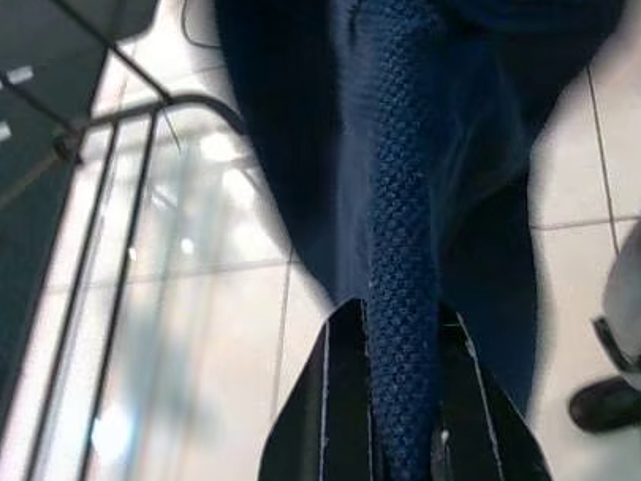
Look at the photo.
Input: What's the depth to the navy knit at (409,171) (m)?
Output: 0.079 m
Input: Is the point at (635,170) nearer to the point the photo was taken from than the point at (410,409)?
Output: No
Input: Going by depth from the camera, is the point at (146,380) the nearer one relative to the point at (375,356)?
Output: No
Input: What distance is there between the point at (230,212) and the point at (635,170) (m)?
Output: 0.697 m
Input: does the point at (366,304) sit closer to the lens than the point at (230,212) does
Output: Yes
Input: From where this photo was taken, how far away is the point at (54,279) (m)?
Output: 1.314 m
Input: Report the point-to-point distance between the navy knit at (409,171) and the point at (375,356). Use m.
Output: 0.023 m
